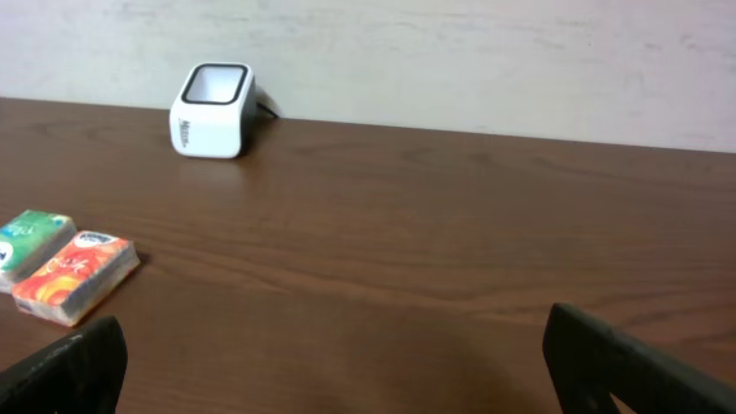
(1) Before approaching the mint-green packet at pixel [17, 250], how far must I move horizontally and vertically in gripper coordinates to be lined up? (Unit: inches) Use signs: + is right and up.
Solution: -9.5, -3.8
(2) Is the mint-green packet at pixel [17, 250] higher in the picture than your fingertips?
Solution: yes
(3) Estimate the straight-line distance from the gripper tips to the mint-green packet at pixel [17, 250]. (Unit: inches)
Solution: 12.9
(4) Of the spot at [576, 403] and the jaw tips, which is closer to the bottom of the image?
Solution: the spot at [576, 403]
